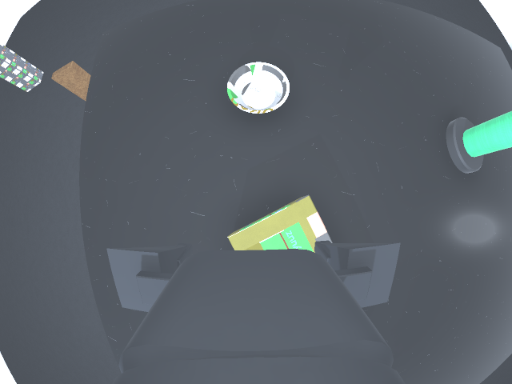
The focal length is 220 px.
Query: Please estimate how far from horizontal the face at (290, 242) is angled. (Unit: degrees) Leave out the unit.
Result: 0
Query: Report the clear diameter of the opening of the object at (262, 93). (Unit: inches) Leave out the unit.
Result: 2.6
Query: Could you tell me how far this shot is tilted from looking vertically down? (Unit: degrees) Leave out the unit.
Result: 5
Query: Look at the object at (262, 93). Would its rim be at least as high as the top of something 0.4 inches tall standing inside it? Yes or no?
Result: yes
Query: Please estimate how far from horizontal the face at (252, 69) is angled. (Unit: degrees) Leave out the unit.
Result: 60
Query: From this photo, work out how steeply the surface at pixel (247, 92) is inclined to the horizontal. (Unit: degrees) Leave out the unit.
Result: 0
